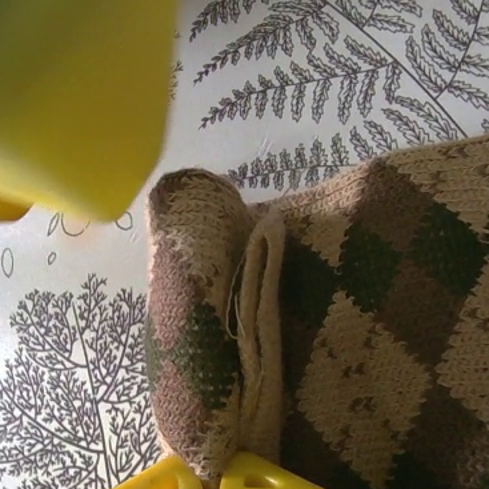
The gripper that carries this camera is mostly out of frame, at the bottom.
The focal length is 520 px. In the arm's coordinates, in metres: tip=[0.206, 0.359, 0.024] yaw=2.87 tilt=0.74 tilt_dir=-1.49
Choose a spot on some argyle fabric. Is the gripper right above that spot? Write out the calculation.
Argyle fabric: at (403, 328)
Spot straight below the gripper: (232, 476)
Gap right in the image ≈ 0.035 m
Gap up in the image ≈ 0.026 m
Image right, in the arm's axes = (cos(yaw), sin(yaw)) = (cos(2.87), sin(2.87)) = (-0.963, 0.268)
Image up, in the arm's axes = (-sin(yaw), cos(yaw)) = (-0.268, -0.963)
Move = gap right × image right + gap up × image up = 0.035 × (-0.963, 0.268) + 0.026 × (-0.268, -0.963) = (-0.041, -0.016) m
Target = tip + move = (0.206, 0.359) + (-0.041, -0.016) = (0.165, 0.343) m
Length of the move = √((-0.041)² + (-0.016)²) = 0.044 m
Lined up (within 0.02 m)? 0.044 ≥ 0.02, so no
